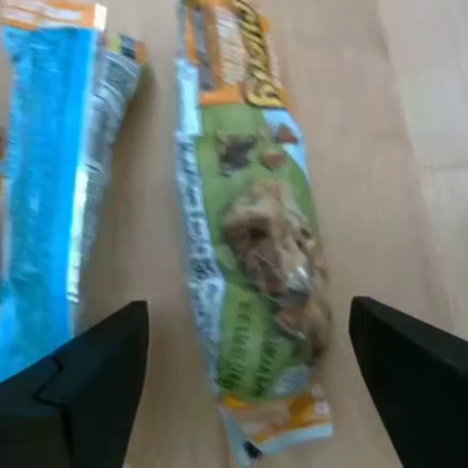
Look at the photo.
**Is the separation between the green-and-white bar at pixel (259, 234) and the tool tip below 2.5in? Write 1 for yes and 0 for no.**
1

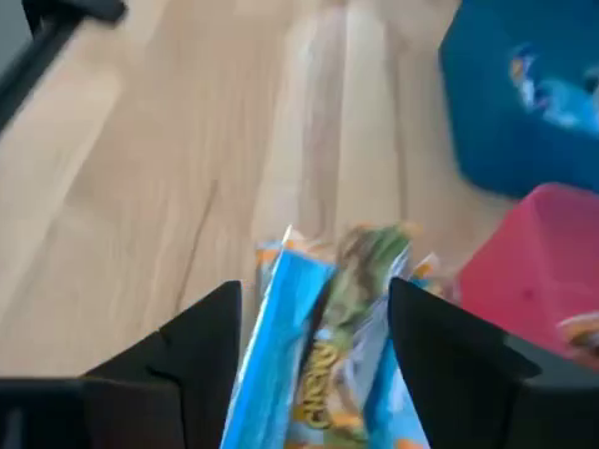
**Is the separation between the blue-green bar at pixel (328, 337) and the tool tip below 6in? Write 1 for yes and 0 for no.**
1

